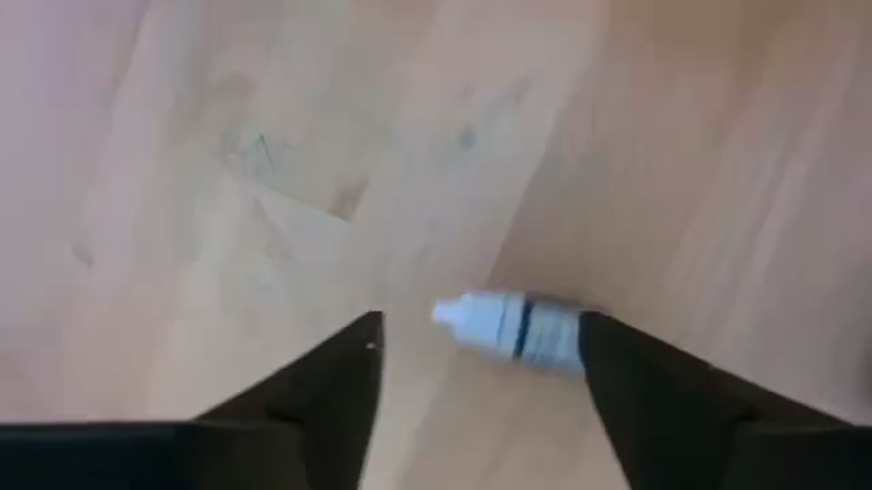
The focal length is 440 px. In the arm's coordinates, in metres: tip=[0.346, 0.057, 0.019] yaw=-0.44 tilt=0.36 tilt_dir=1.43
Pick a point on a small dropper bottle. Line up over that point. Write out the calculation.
Small dropper bottle: pixel (521, 331)
Going straight down, the gripper lands at: (481, 315)
Gap right in the picture ≈ 0.011 m
Gap up in the picture ≈ -0.004 m
Picture right, in the arm's axes = (cos(yaw), sin(yaw)) = (cos(-0.44), sin(-0.44)) = (0.905, -0.426)
Picture up, in the arm's axes = (-sin(yaw), cos(yaw)) = (0.426, 0.905)
Move = gap right × picture right + gap up × picture up = 0.011 × (0.905, -0.426) + (-0.004) × (0.426, 0.905) = (0.008, -0.008) m
New position = tip + move = (0.346, 0.057) + (0.008, -0.008) = (0.354, 0.049) m
Length of the move = √(0.008² + (-0.008)²) = 0.011 m
Lined up before moving (within 0.02 m)? 0.011 < 0.02, so yes
